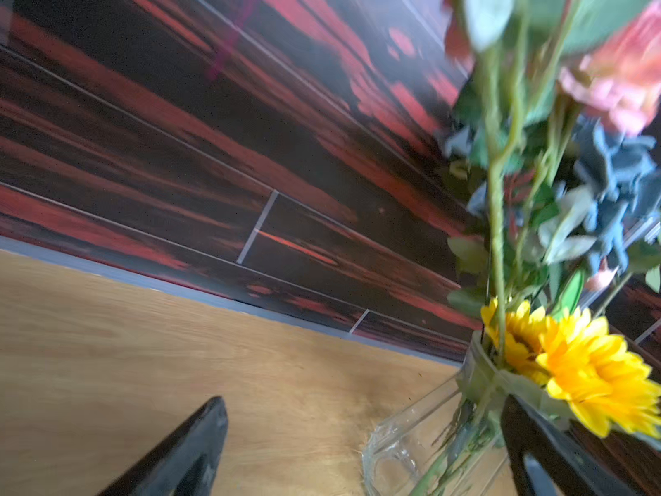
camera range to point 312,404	32.1 cm
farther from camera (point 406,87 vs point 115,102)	Point 406,87
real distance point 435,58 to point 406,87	4.2 cm
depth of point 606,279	22.6 cm
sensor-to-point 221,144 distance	30.2 cm
